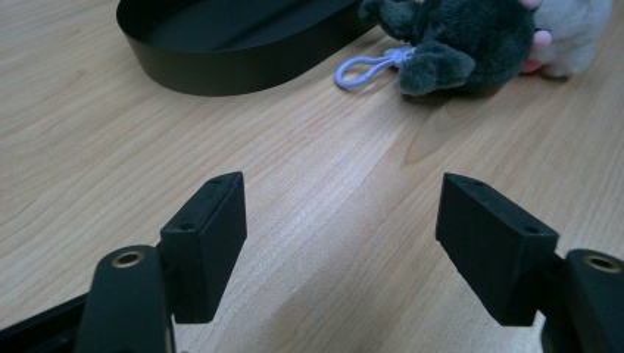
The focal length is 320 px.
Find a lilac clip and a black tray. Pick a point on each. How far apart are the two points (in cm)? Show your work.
Lilac clip: at (386, 62), depth ≈ 19.3 cm
Black tray: at (202, 55), depth ≈ 18.0 cm
Offset across the image ≈ 10.7 cm
Depth offset = 19.3 - 18.0 = 1.3 cm
Straight-line distance = √(offset across the image² + depth offset²) = √(10.7² + 1.3²) = 10.8 cm
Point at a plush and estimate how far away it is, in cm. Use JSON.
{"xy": [468, 34], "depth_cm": 16.2}
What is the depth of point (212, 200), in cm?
8.0
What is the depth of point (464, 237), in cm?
8.6
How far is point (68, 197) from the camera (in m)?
0.159
